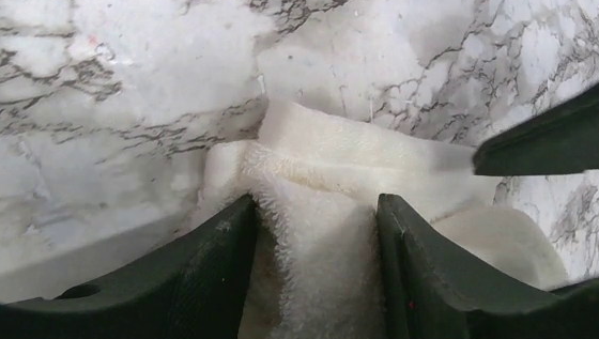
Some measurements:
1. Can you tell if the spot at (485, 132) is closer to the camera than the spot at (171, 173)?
no
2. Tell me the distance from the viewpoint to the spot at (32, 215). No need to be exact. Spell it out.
one hundred twenty-one millimetres
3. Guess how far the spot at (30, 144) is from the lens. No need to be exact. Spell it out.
one hundred twenty-one millimetres
